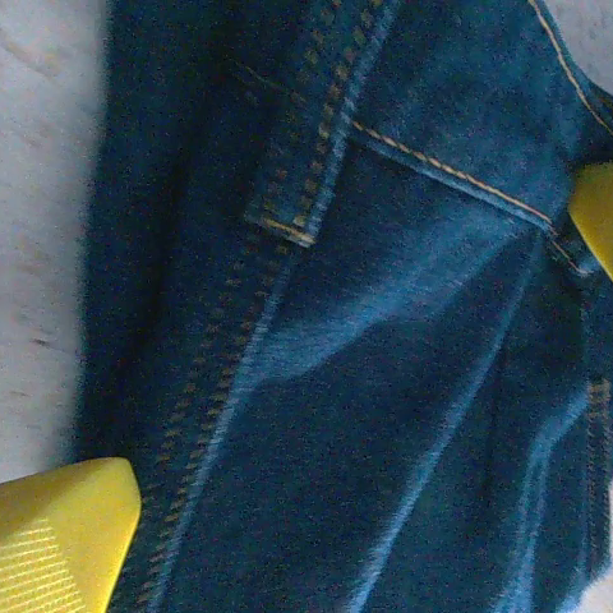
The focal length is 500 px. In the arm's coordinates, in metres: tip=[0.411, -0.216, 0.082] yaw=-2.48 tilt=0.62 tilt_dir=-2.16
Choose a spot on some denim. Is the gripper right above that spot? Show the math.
Denim: at (373, 379)
Going straight down, the gripper lands at: (270, 384)
Offset right in the image ≈ 0.036 m
Offset up in the image ≈ -0.009 m
Image right, in the arm's axes = (cos(yaw), sin(yaw)) = (cos(-2.48), sin(-2.48)) = (-0.789, -0.614)
Image up, in the arm's axes = (-sin(yaw), cos(yaw)) = (0.614, -0.789)
Move = offset right × image right + offset up × image up = 0.036 × (-0.789, -0.614) + (-0.009) × (0.614, -0.789) = (-0.034, -0.015) m
Goal = tip + move = (0.411, -0.216) + (-0.034, -0.015) = (0.377, -0.231) m
Distance to move = √((-0.034)² + (-0.015)²) = 0.037 m
Lined up (within 0.02 m)? 0.037 ≥ 0.02, so no
